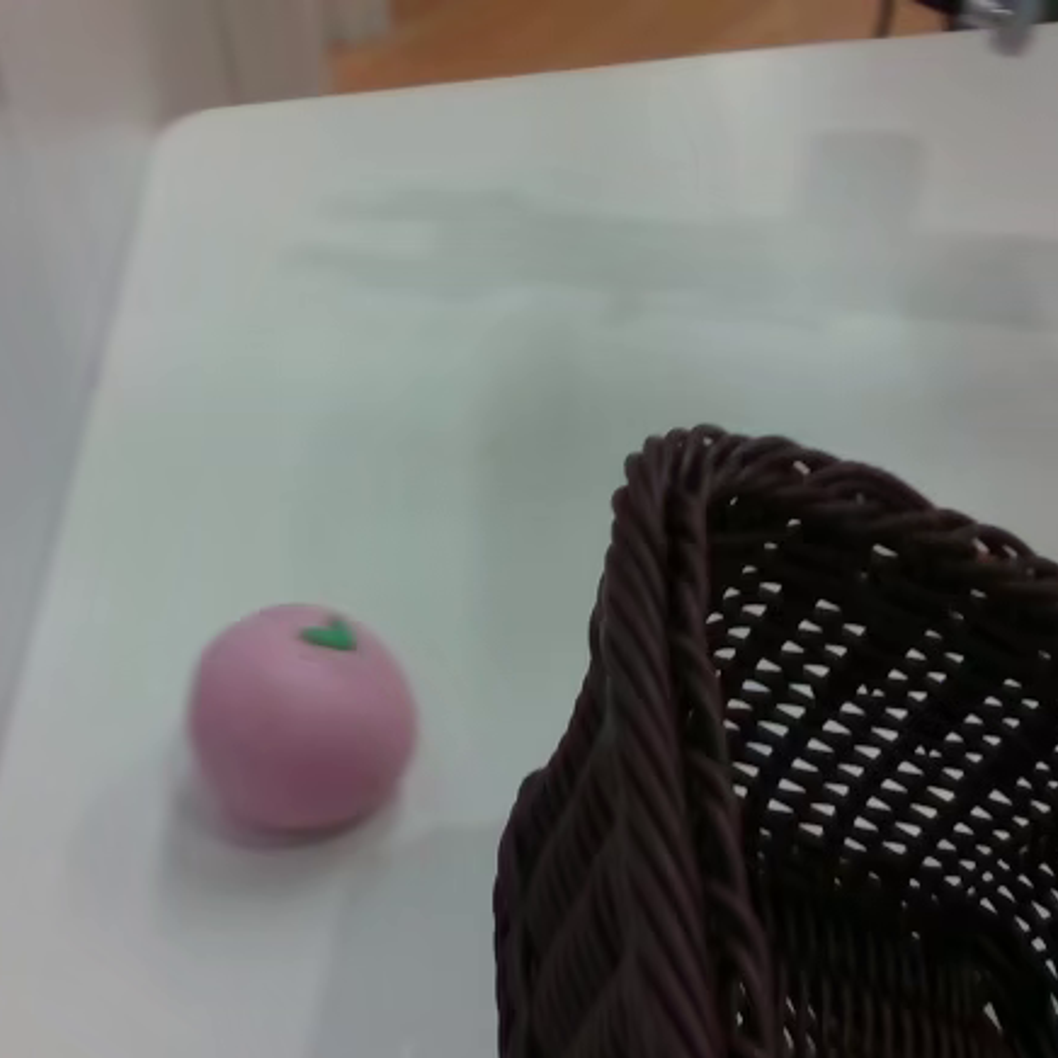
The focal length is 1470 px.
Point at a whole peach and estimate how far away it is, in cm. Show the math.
Pixel: (304, 719)
Endpoints: (279, 607), (324, 836)
Apparent size = √((324 - 279)² + (836 - 607)²) = 233 px
Real size ≈ 6.8 cm
Depth = focal length × real size / apparent size = 1470 × 6.8 / 233 = 42.9 cm
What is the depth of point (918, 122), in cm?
63.7
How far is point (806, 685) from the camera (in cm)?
33.1
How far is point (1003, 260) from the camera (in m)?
0.564
